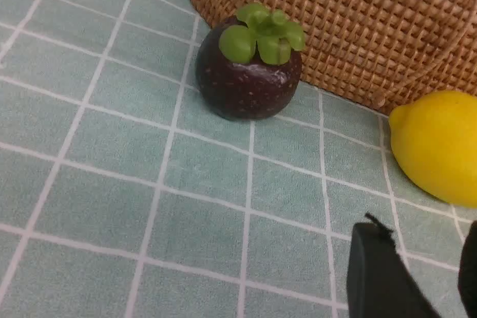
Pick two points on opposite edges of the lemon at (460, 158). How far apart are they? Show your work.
Actual size ≈ 7.1 cm
Edges: (460, 92), (460, 206)
Size in the image = 206 − 92 = 114 px
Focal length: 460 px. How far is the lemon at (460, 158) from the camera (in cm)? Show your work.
Distance = focal length × actual size ÷ size in the image = 460 × 7.1 ÷ 114 = 28.6 cm
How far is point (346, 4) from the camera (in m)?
0.279
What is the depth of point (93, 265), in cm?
19.2
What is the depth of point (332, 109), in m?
0.334
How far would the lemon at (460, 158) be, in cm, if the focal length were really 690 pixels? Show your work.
Distance = focal length × actual size ÷ size in the image = 690 × 7.1 ÷ 114 = 43.0 cm
